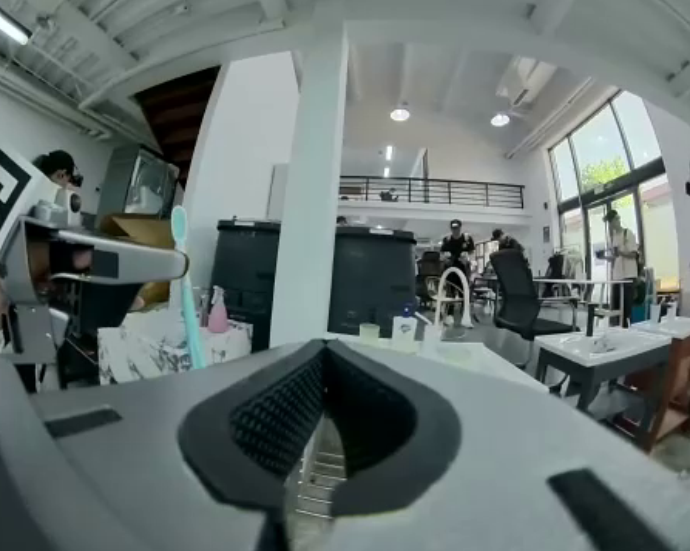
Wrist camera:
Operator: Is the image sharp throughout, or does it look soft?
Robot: It looks rather soft and slightly blurry, especially in the background.
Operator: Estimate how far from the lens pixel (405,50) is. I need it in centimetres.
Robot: 372 cm
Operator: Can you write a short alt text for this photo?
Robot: Wide-angle view past a dark gripper into a bright, high-ceilinged workspace with people, tables and a balcony.
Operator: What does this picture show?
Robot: It shows a close-up of a gripper with dark textured fingers, with another gripper holding a light teal toothbrush on the left and a large white room with a faucet, chairs, tables and several people beyond.
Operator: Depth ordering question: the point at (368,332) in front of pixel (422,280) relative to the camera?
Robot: yes
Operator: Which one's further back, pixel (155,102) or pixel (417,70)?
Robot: pixel (417,70)
